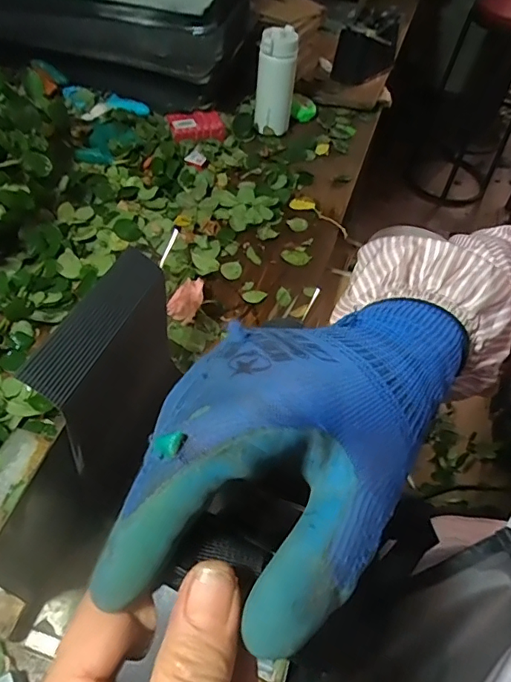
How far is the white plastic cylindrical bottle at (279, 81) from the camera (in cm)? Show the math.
Endpoints: (286, 25), (275, 135)
Actual span ≈ 21.7 cm
Apparent span = √((286 − 275)² + (135 − 25)²) = 111 px
Focal length ≈ 500 px
Depth = focal length × actual span ÷ apparent span = 500 × 21.7 ÷ 111 = 97.7 cm
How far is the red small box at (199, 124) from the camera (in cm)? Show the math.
Endpoints: (169, 126), (225, 125)
Actual span ≈ 11.1 cm
Apparent span = √((225 − 169)² + (126 − 125)²) = 56 px
Depth = focal length × actual span ÷ apparent span = 500 × 11.1 ÷ 56 = 99.1 cm
